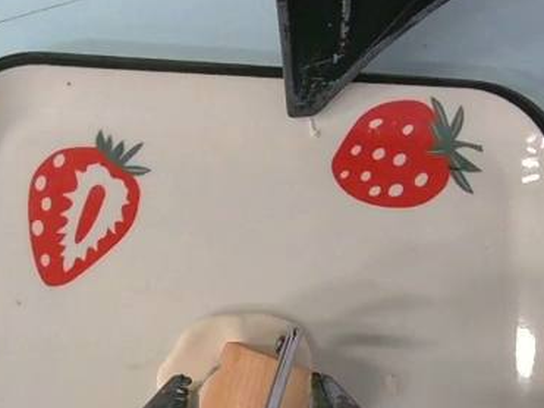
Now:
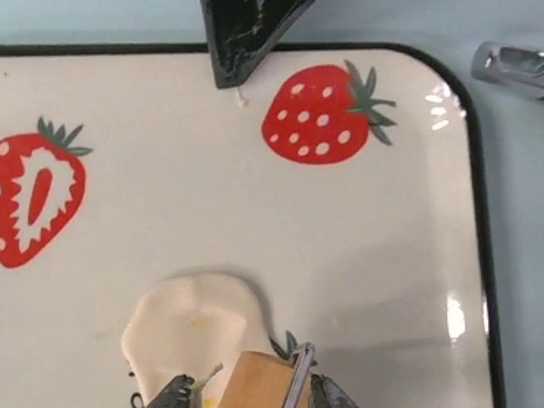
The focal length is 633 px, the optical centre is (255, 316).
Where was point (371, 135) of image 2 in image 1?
[451, 181]
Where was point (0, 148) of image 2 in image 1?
[55, 160]
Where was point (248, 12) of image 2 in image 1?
[330, 39]
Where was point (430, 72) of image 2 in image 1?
[525, 118]
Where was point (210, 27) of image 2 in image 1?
[287, 52]
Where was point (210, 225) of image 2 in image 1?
[265, 262]
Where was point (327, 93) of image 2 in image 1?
[408, 130]
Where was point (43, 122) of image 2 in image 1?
[102, 136]
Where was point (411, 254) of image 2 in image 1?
[481, 316]
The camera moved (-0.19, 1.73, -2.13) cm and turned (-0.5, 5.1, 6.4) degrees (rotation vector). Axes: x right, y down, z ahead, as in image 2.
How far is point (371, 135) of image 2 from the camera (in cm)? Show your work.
Match in image 1: (451, 181)
Lens distortion: small
Corrected for the turn = (451, 181) rotated by (0.5, -5.1, -6.4) degrees = (375, 161)
Disparity in y = 161 − 135 = 26 px
Pixels from centre = 161 − 316 = -155 px
Depth = (focal length × move down − pixels from centre × move ahead) ÷ disparity = (633 × 1.73 − (-155) × (-2.13)) ÷ 26 = (1095.09 − 330.15) ÷ 26 = 764.94 ÷ 26 = 29.4 cm
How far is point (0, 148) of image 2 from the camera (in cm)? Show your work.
Match in image 1: (55, 160)
Lens distortion: small
Corrected for the turn = (55, 160) rotated by (0.5, -5.1, -6.4) degrees = (-27, 176)
Disparity in y = 176 − 148 = 28 px
Pixels from centre = 176 − 316 = -140 px
Depth = (focal length × move down − pixels from centre × move ahead) ÷ disparity = (633 × 1.73 − (-140) × (-2.13)) ÷ 28 = (1095.09 − 298.2) ÷ 28 = 796.89 ÷ 28 = 28.5 cm
